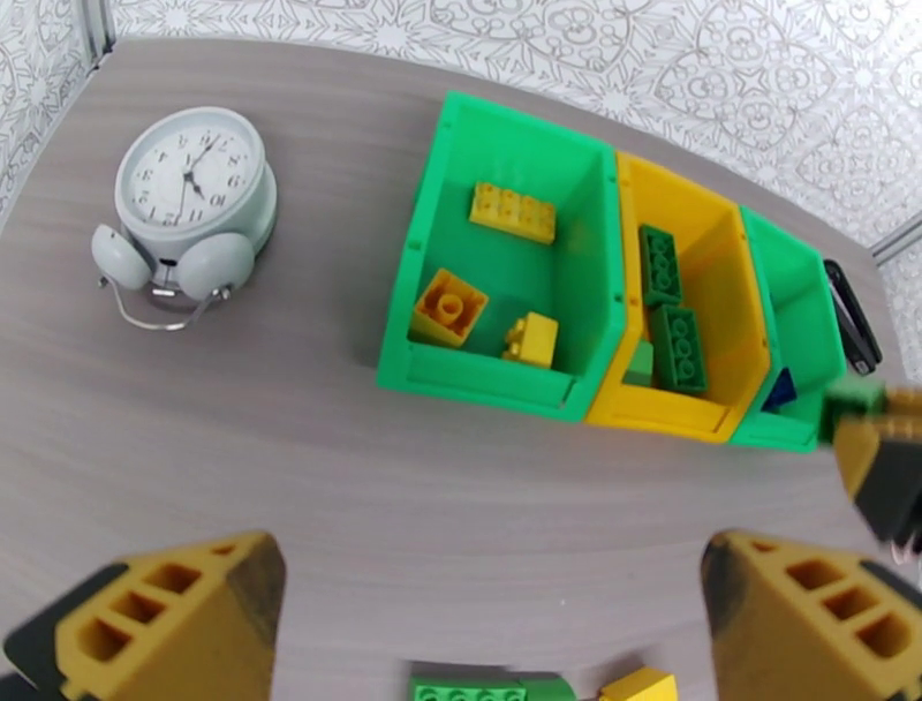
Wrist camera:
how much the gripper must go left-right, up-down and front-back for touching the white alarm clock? 17.0 centimeters left; 4.9 centimeters up; 19.0 centimeters forward
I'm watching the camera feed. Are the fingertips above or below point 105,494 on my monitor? below
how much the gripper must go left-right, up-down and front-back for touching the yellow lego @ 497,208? 0.9 centimeters right; 0.9 centimeters up; 28.3 centimeters forward
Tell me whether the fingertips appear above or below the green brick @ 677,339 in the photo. below
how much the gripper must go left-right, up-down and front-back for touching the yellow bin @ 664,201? 13.5 centimeters right; 1.9 centimeters up; 28.5 centimeters forward
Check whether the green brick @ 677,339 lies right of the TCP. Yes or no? yes
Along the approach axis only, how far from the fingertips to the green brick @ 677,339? about 23.5 centimeters
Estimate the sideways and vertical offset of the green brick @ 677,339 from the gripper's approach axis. 14.0 centimeters right; 7.2 centimeters down
